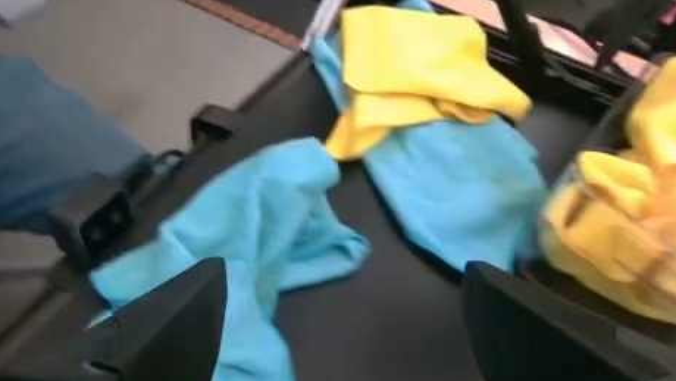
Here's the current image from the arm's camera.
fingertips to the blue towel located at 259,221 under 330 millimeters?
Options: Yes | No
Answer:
Yes
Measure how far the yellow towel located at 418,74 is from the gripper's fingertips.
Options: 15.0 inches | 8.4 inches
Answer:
15.0 inches
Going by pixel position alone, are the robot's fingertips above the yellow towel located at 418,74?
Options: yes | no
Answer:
no
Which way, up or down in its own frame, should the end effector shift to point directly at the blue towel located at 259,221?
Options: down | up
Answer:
down
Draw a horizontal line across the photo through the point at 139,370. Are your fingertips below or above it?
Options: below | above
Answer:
above
